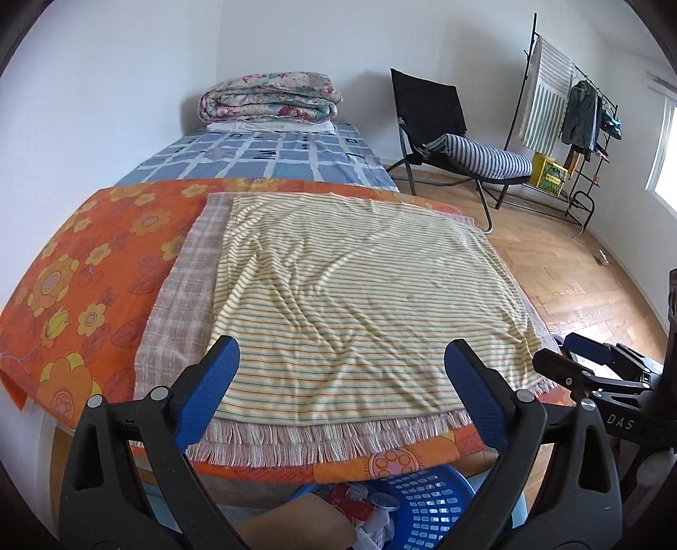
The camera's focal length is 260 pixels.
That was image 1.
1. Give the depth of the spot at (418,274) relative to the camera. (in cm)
42.1 cm
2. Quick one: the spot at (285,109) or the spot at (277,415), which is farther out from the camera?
the spot at (285,109)
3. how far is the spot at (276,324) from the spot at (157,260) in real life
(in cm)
25.0 cm
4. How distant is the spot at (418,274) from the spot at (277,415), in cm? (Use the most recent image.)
30.6 cm
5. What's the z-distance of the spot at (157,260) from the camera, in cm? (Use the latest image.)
36.3 cm
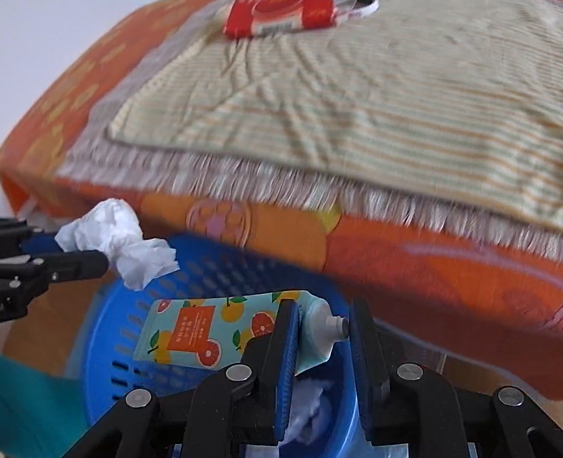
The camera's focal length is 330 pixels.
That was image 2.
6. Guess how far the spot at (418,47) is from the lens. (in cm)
26.7 cm
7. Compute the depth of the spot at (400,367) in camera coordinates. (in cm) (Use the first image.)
28.5 cm
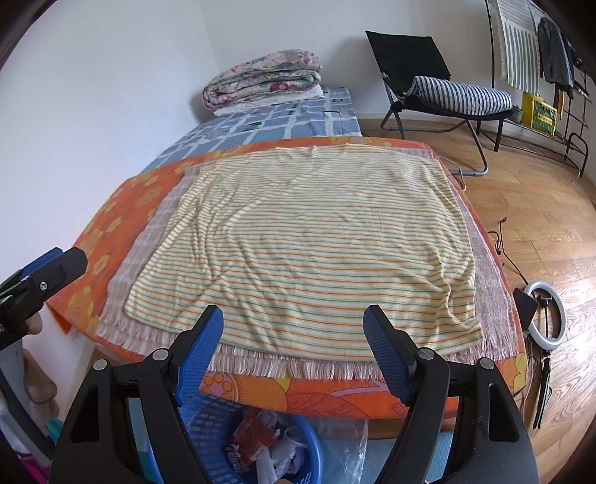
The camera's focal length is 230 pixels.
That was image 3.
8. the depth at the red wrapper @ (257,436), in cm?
32.1 cm
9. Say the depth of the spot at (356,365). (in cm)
20.7 cm
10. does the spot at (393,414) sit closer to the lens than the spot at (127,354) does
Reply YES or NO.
YES
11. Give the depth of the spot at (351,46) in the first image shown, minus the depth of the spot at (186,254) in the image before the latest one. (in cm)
99.6 cm
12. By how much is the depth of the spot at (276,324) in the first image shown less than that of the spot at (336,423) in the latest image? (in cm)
6.5 cm
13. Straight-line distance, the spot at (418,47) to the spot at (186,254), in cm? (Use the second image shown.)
30.0 cm
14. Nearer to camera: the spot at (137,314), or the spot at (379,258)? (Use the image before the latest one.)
the spot at (379,258)
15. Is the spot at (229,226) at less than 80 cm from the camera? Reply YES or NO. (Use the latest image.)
YES
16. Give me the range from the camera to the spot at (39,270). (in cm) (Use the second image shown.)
15.1 cm
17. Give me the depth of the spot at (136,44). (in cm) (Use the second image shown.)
54.1 cm
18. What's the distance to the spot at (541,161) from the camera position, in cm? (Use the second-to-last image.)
17.3 cm
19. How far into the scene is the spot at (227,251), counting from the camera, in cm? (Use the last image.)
33.4 cm
